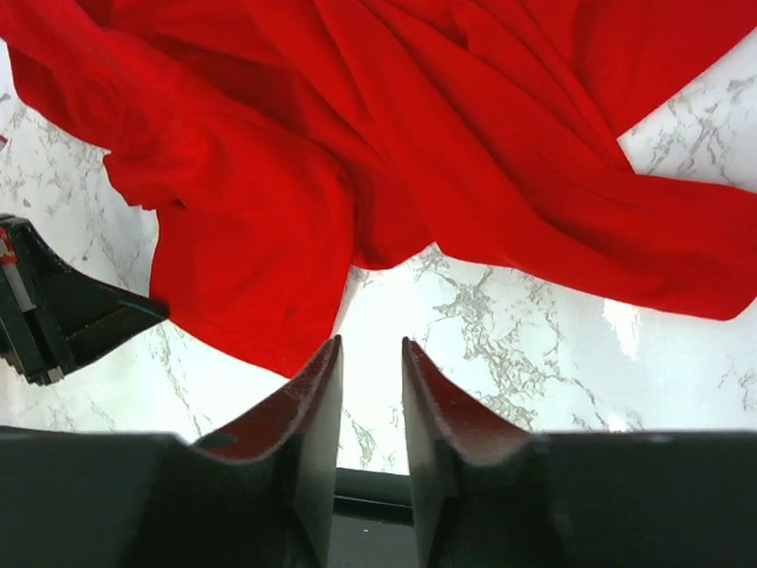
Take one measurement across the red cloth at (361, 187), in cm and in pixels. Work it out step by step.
Physical size ≈ 37.4 cm
Edges: (115, 187), (728, 187)
Size in pixels = 728 - 115 = 613 px
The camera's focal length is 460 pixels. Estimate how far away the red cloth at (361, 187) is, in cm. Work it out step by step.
Distance from the camera = focal length · physical size / size in pixels = 460 · 37.4 / 613 = 28.1 cm
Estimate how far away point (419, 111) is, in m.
0.242
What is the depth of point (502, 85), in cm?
23.4
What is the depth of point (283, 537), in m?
0.063
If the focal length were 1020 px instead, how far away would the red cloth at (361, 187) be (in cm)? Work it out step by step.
Distance from the camera = focal length · physical size / size in pixels = 1020 · 37.4 / 613 = 62.2 cm
